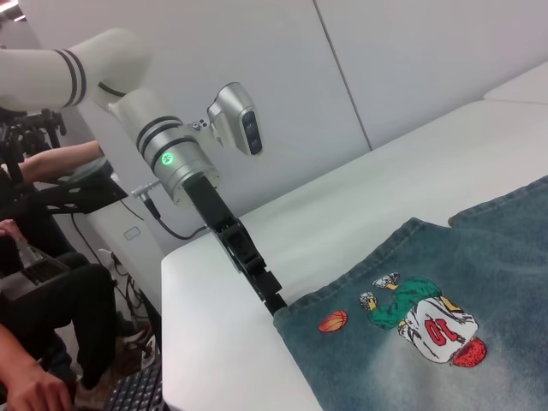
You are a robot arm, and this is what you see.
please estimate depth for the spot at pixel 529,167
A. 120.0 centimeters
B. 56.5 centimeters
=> B
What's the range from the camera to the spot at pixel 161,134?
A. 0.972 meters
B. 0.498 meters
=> B
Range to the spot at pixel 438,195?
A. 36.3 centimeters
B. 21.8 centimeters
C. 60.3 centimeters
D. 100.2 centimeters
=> C
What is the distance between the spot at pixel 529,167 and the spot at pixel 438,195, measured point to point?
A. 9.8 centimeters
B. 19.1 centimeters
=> A
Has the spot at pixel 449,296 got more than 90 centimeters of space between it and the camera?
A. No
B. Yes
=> A
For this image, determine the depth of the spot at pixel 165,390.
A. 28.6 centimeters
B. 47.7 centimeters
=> B
